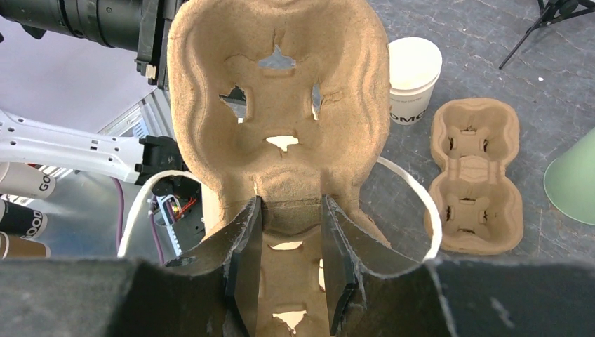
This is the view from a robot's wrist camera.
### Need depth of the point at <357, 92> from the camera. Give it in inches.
5.9

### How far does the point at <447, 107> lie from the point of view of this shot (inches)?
17.2

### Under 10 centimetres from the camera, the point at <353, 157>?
no

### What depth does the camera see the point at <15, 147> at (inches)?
15.4

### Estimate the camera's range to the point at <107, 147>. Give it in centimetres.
45.0

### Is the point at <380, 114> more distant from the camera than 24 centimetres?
no

